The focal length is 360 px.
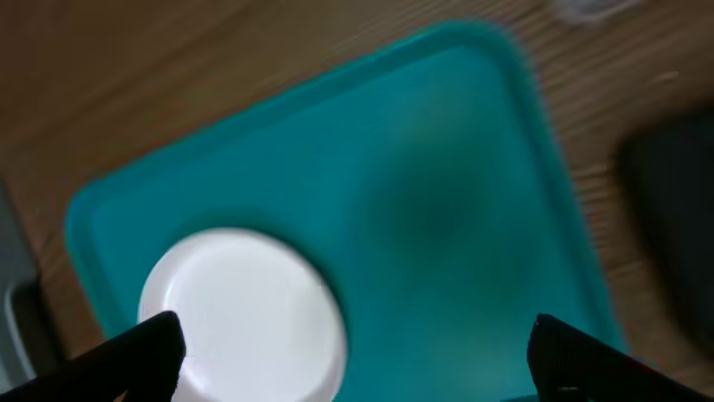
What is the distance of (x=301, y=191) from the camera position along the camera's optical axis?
297 millimetres

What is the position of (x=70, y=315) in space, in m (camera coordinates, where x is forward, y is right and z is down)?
(0.362, -0.286, 0.117)

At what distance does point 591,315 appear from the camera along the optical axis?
0.264 m

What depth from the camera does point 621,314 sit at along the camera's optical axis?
0.867 feet

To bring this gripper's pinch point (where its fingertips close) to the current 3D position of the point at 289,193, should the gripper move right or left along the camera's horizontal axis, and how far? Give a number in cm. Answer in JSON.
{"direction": "left", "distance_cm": 5.3}

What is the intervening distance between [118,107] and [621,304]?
44.3cm

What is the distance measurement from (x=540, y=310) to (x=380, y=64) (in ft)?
0.728

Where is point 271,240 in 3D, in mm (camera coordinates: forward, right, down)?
(308, -70, 35)

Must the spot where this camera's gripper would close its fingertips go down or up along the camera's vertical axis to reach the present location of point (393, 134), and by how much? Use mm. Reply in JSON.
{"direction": "up", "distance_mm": 85}

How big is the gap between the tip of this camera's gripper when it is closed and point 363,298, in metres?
0.210

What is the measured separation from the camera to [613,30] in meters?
0.243

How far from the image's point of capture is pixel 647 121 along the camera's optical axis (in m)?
0.246

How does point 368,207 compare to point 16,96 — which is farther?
point 16,96

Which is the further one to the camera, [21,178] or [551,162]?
[21,178]

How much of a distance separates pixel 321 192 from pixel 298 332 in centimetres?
12.1

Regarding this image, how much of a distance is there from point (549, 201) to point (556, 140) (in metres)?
0.044

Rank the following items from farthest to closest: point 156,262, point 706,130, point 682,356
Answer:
1. point 156,262
2. point 682,356
3. point 706,130

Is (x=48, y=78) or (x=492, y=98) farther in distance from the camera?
(x=48, y=78)

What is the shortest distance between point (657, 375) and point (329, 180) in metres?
0.245

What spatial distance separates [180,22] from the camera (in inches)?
11.92

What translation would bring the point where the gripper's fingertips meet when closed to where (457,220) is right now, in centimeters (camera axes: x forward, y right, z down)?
(18.2, 8.0, -1.9)

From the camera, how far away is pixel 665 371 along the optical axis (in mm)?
264

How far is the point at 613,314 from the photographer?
0.257 metres

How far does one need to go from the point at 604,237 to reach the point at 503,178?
8.3 cm

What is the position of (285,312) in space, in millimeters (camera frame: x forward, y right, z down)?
(308, -59, 96)

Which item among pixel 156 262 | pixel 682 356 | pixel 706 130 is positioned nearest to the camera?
pixel 706 130

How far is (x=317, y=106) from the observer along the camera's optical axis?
0.286 m
